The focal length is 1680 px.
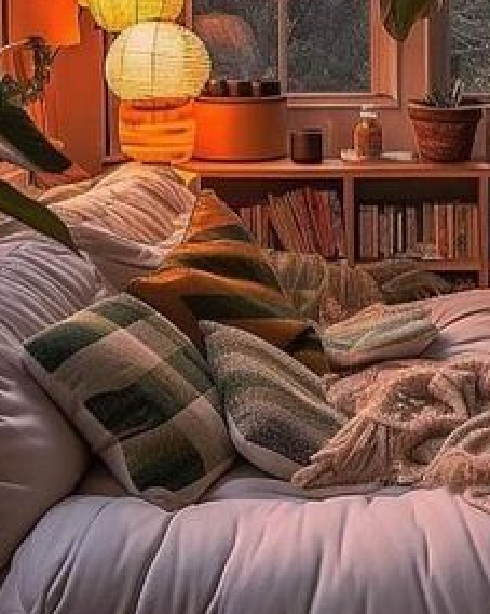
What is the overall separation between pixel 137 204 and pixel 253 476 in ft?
4.99

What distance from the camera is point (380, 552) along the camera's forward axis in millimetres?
2539

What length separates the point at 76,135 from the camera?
583 cm

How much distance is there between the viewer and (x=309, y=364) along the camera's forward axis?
3527mm

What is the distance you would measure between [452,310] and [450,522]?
1.62 meters

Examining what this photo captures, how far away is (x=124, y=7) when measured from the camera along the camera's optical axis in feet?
16.8

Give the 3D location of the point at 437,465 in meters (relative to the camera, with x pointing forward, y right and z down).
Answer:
(2.80, 0.32, 0.26)

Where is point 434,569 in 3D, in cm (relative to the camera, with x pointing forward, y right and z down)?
(250, 28, 38)

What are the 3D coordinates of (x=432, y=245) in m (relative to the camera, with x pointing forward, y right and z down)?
(5.48, 0.61, -0.20)

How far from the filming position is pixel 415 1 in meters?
5.16

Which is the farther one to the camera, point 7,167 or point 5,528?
point 7,167

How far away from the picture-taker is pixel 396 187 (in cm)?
587

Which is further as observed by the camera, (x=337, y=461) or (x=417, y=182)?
(x=417, y=182)

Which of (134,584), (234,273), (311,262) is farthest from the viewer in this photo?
(311,262)

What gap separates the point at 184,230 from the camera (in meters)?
4.32

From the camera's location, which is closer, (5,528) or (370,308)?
(5,528)

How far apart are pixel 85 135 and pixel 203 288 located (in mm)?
2480

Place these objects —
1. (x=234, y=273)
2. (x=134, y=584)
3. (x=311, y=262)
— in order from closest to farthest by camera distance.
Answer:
(x=134, y=584), (x=234, y=273), (x=311, y=262)

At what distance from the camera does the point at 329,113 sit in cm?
585

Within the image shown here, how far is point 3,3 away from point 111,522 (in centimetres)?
303

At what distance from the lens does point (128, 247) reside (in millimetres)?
3725

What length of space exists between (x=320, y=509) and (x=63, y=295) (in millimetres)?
879

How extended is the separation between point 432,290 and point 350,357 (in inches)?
36.3
